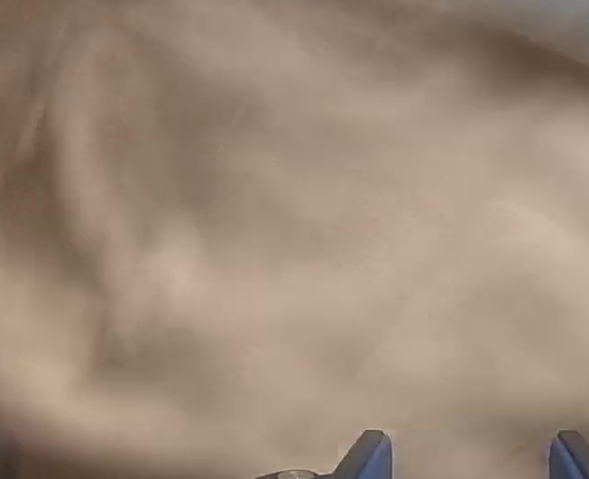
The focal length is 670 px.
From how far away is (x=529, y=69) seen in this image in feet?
0.774

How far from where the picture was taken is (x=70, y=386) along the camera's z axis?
233 millimetres

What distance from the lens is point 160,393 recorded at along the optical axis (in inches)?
8.71

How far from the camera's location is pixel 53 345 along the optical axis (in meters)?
0.246

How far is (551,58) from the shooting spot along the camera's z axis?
0.234 m

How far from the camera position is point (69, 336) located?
246mm
